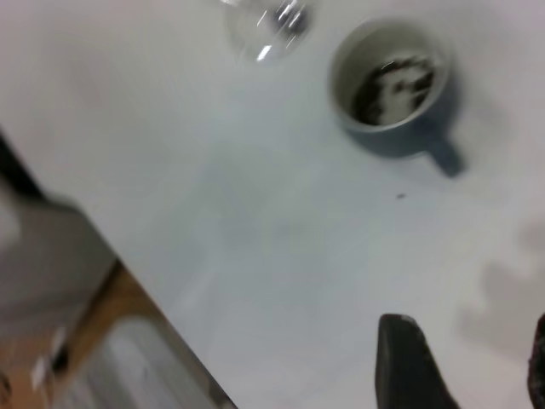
<question>How big is the depth gap between the spot at 66,350 and the spot at 341,73?</question>
<answer>570 mm</answer>
<question>By how much does the camera's distance to the spot at 100,258 exceed its distance to the spot at 195,72?</question>
<answer>341 mm</answer>
<question>In the actual world, the spot at 59,250 is how far from the spot at 195,72?</question>
<answer>402 mm</answer>
<question>Estimate the distance that separates the spot at 66,350 and the spot at 146,67.</question>
<answer>639 mm</answer>
<question>How far away from the viewer does the spot at 268,371 sit?</question>
<answer>465 mm</answer>
<question>How far into the scene is the spot at 146,67, counting from the camera?</question>
<answer>532 mm</answer>
<question>Is the spot at 59,250 less than 2000 mm out from the lens? Yes or no?</question>
<answer>yes</answer>
